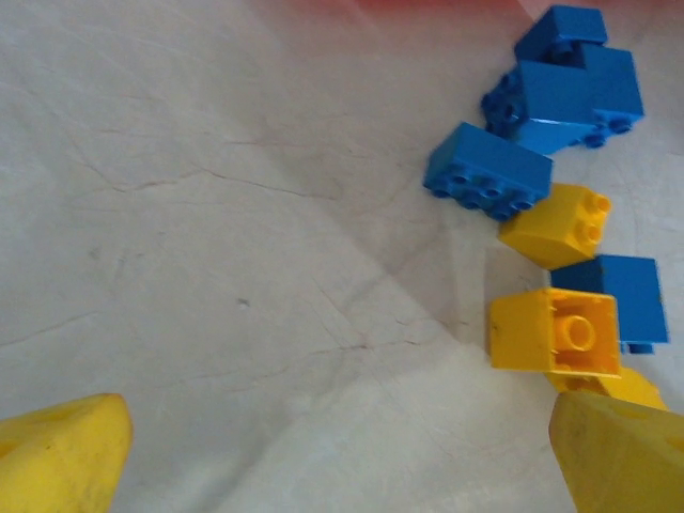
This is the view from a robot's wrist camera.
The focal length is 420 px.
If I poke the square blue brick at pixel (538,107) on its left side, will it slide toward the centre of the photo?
no

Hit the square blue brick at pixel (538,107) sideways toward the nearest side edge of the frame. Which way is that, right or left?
right

